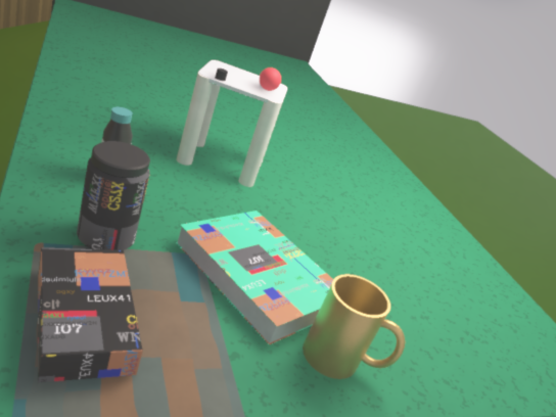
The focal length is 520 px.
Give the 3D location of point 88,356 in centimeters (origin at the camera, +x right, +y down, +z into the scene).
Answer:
(-18.2, 14.2, 49.7)

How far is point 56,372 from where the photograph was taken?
0.495 meters

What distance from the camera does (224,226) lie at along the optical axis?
0.771 metres

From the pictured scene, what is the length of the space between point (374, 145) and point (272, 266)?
2.579ft

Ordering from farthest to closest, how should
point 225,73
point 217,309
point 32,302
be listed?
point 225,73 → point 217,309 → point 32,302

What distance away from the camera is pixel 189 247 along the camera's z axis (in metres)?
0.733

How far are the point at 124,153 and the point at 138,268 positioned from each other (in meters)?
0.150

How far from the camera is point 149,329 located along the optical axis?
1.954ft

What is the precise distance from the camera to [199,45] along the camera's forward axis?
67.42 inches

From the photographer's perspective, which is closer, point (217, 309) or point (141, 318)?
point (141, 318)

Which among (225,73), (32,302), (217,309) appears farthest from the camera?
(225,73)

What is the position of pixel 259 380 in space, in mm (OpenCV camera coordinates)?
(-21, 195, 584)

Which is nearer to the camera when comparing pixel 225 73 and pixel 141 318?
pixel 141 318

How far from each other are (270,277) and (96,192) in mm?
249

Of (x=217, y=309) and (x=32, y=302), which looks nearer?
(x=32, y=302)

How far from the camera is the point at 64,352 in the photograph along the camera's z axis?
488mm

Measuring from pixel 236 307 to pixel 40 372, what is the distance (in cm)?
25.4

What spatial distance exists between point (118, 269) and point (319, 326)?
0.247 meters

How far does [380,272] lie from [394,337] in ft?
0.516

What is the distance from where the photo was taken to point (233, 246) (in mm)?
733

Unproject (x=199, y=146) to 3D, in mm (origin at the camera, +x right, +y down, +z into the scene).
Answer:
(-159, -126, 1054)

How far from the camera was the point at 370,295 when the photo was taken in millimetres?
639

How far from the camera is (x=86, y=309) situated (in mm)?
541
